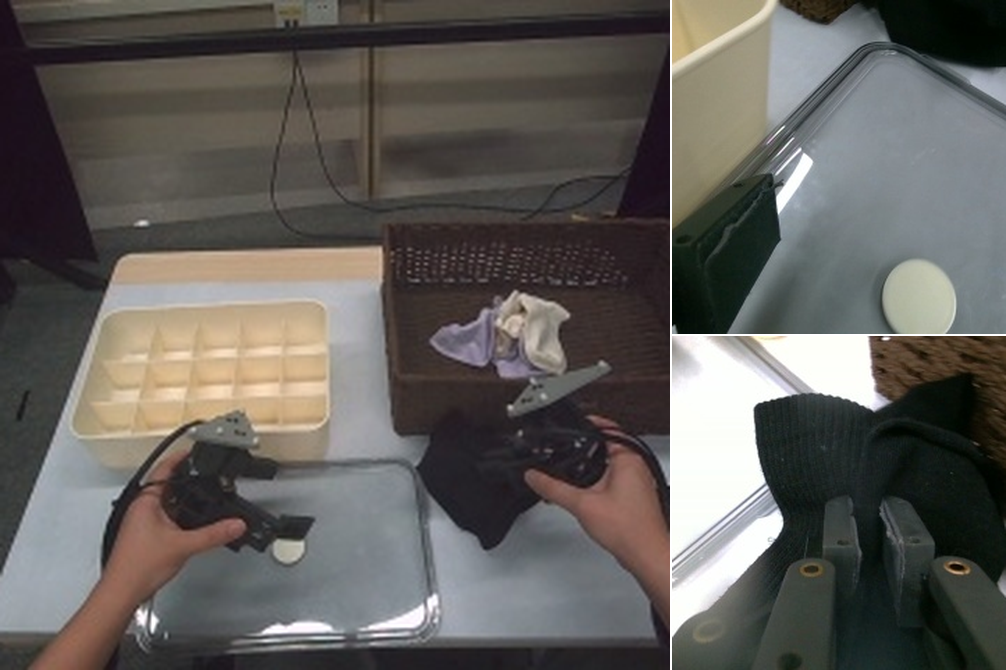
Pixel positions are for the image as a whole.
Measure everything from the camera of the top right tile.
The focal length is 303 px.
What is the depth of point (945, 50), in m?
0.227
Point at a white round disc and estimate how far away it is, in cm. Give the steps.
Position in the image: (919, 305)
Edge pixels: (882, 296), (955, 296)
Size in the image = 955 - 882 = 73 px
Real size ≈ 3.4 cm
Depth = focal length · real size / size in the image = 303 · 3.4 / 73 = 14.1 cm
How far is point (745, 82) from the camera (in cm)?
10.8
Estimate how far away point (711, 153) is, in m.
0.117
